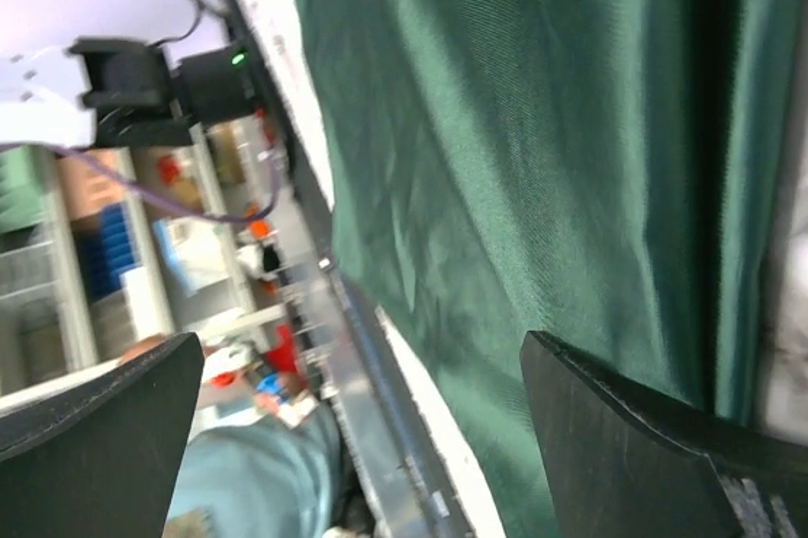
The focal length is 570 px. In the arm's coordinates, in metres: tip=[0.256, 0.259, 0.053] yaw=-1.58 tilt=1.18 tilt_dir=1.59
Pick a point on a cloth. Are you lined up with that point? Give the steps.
Cloth: pixel (551, 93)
Going straight down, the gripper lands at: (506, 292)
Offset right in the image ~ -0.002 m
Offset up in the image ~ 0.063 m
Image right, in the arm's axes = (cos(yaw), sin(yaw)) = (cos(-1.58), sin(-1.58)) = (-0.009, -1.000)
Image up, in the arm's axes = (-sin(yaw), cos(yaw)) = (1.000, -0.009)
Move = offset right * image right + offset up * image up = -0.002 * (-0.009, -1.000) + 0.063 * (1.000, -0.009) = (0.063, 0.001) m
Goal = tip + move = (0.256, 0.259) + (0.063, 0.001) = (0.319, 0.260) m
Length of the move = sqrt(0.063**2 + 0.001**2) = 0.063 m
Lined up (within 0.02 m)? 0.063 >= 0.02, so no
